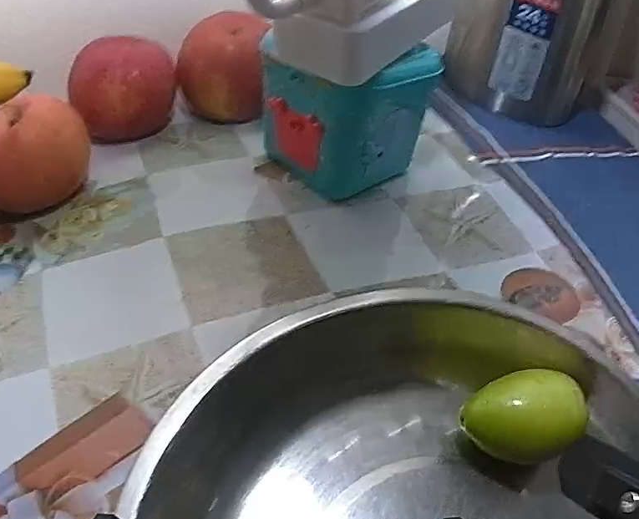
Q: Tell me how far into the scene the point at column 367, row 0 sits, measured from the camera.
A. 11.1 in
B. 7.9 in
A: B
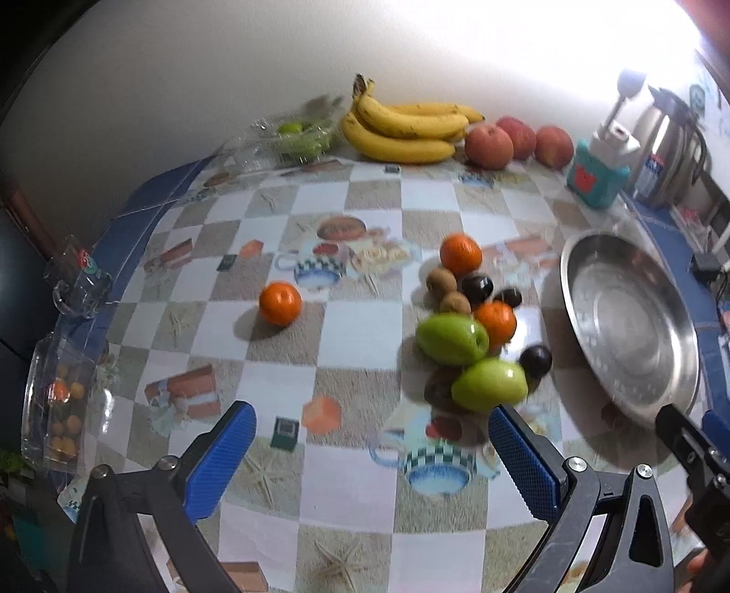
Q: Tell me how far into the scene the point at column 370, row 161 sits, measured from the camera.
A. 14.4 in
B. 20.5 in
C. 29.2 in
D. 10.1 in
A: A
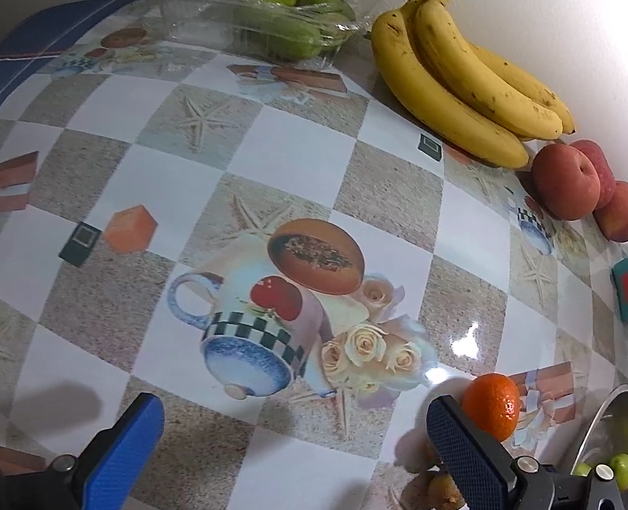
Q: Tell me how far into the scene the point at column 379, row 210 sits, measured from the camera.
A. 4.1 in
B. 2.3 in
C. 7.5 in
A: C
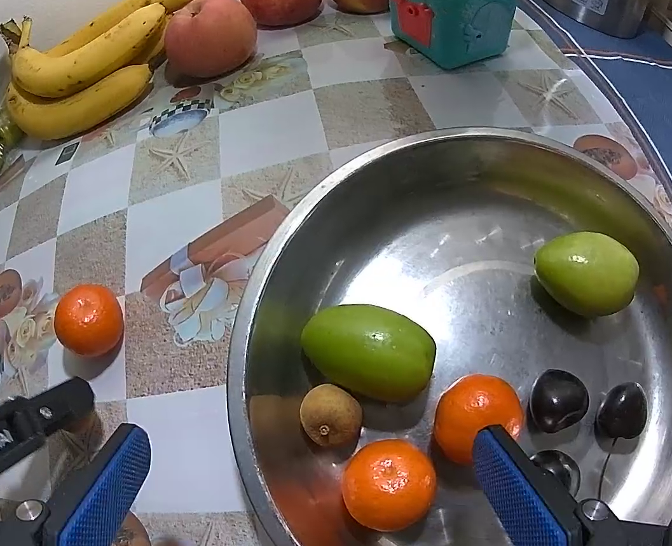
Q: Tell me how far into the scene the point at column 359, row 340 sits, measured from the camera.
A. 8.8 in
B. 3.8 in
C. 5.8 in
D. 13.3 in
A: C
